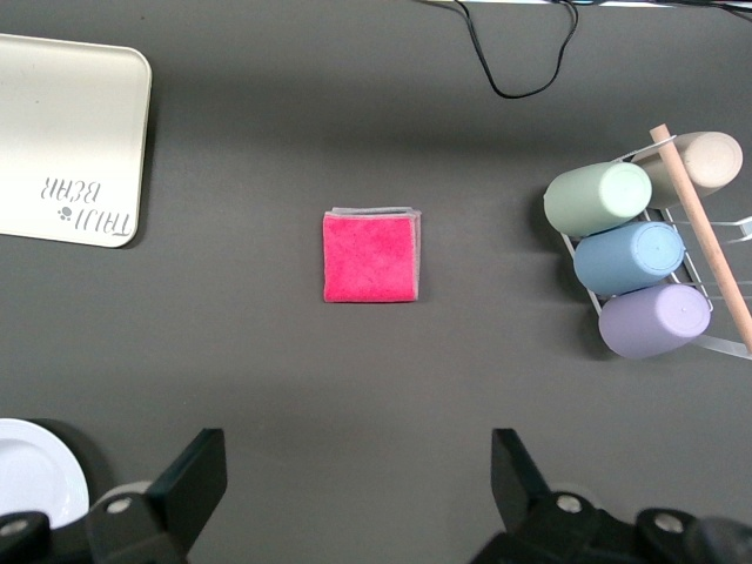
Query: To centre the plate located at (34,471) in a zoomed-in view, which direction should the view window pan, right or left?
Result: left
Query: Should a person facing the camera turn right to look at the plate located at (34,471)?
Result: yes
